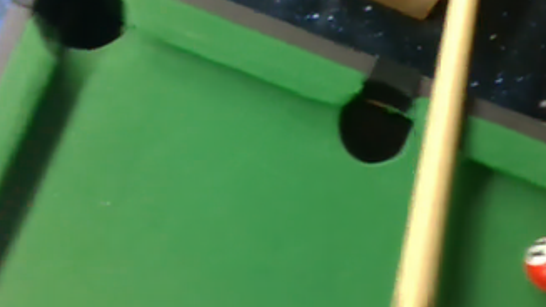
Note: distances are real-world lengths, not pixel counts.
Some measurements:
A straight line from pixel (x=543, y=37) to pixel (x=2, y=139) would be 28.3 cm long.
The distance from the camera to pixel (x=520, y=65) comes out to 40.9 cm.
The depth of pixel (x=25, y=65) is 33.9 cm.
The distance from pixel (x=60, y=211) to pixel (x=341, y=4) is 18.2 cm.
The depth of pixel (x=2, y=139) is 33.6 cm.
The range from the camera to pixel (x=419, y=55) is 40.9 cm.
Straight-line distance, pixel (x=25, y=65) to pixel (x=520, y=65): 25.4 cm.
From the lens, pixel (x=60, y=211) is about 35.0 cm away.
